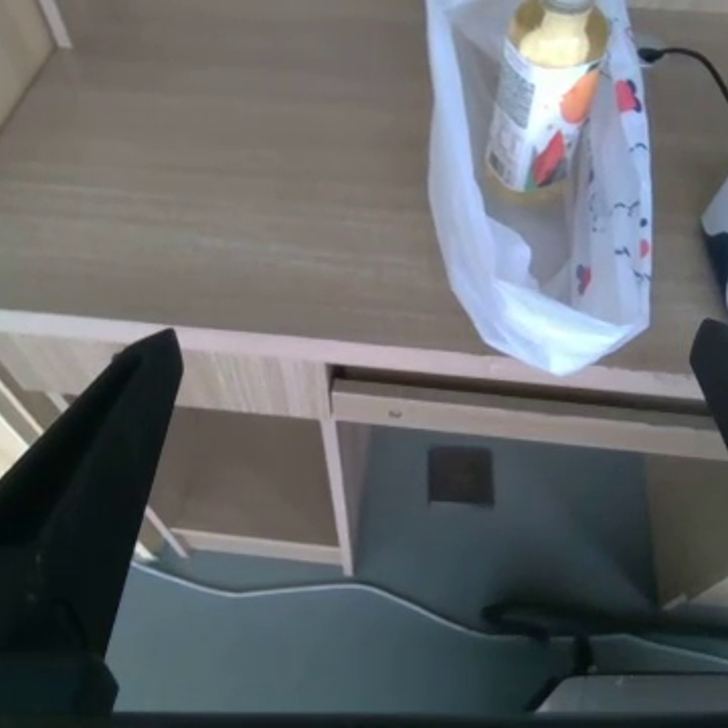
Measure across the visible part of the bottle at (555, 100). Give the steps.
Actual size ≈ 6.8 cm
Edge pixels: (497, 86), (590, 109)
Size in pixels = √((590 − 497)² + (109 − 86)²) = 96 px
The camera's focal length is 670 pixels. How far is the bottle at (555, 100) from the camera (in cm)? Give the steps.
Distance = focal length × actual size / size in pixels = 670 × 6.8 / 96 = 47.5 cm
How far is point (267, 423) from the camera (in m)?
1.106
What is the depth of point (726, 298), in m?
0.485
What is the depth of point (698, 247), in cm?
52.6
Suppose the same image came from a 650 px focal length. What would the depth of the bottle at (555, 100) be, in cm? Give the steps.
Distance = focal length × actual size / size in pixels = 650 × 6.8 / 96 = 46.0 cm
